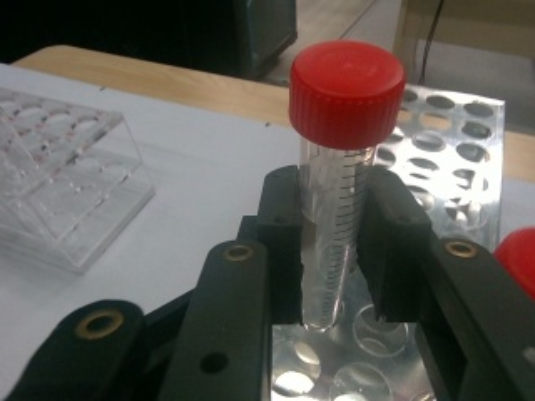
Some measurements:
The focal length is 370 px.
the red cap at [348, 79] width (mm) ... 18
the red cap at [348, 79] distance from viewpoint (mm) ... 58
